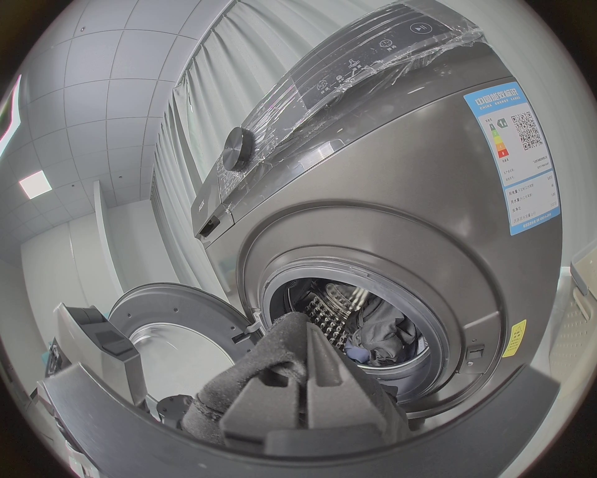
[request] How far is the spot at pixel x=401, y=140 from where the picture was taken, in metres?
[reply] The distance between the lens and the spot at pixel x=401, y=140 is 0.099 m.
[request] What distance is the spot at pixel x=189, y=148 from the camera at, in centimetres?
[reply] Looking through the camera, the spot at pixel x=189, y=148 is about 122.7 cm away.
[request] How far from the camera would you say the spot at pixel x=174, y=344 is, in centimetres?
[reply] The estimated depth of the spot at pixel x=174, y=344 from the camera is 26.1 cm.
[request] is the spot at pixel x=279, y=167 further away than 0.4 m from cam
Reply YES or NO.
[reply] NO
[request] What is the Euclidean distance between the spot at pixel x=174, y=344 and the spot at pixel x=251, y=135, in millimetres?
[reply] A straight line from the spot at pixel x=174, y=344 to the spot at pixel x=251, y=135 would be 434 mm long.
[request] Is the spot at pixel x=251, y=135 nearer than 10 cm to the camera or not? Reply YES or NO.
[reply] NO
